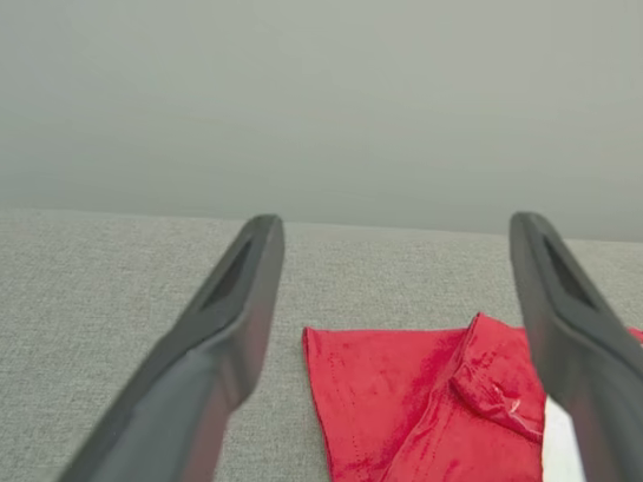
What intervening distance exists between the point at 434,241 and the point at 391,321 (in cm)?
13.7

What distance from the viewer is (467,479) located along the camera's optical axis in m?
0.263

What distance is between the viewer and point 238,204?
2.388 feet

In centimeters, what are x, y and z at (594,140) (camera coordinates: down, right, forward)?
(-12.2, 33.2, 66.9)

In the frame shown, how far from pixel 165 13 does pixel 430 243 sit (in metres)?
0.374

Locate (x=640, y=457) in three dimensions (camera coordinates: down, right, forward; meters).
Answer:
(0.024, 0.035, 0.062)

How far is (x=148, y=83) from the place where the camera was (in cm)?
64.9

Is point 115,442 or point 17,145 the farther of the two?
point 17,145

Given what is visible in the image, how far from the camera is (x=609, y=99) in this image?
25.18 inches

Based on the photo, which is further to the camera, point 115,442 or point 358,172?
point 358,172

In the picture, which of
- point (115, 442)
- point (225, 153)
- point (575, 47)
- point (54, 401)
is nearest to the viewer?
point (115, 442)

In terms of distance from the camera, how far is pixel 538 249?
0.091 metres

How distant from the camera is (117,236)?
17.20 inches

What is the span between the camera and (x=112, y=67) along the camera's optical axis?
64.0 cm

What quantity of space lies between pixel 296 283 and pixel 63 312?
0.464 ft

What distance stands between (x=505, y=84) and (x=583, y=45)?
0.311 feet

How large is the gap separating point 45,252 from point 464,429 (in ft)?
0.976

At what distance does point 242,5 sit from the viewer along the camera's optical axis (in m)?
0.597

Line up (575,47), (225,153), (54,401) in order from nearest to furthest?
(54,401)
(575,47)
(225,153)

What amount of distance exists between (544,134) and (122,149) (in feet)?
1.654

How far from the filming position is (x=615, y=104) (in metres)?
0.643

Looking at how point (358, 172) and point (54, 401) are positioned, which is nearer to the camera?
point (54, 401)

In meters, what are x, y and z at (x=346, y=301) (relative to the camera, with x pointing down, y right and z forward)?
(0.039, 0.017, 0.384)
